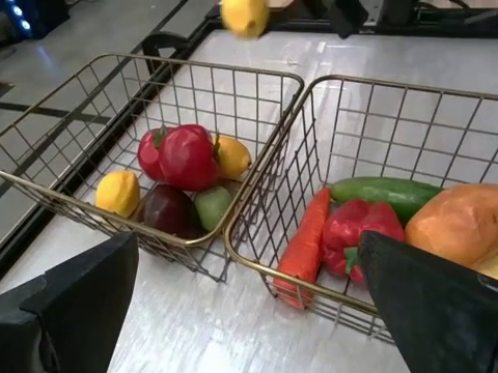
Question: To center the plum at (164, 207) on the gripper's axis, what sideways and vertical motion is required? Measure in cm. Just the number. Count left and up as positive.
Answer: (+6.4, -7.9)

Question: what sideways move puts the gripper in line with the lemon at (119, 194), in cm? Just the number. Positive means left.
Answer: +12.2

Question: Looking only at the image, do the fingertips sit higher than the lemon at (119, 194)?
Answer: no

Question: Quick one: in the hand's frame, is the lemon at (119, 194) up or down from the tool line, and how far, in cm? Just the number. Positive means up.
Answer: -8.0

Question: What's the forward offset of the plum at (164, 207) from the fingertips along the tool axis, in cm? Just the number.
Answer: 22.0

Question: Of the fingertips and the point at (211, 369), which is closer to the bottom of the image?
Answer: the point at (211, 369)

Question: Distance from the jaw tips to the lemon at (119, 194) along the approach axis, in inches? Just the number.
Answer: 10.3

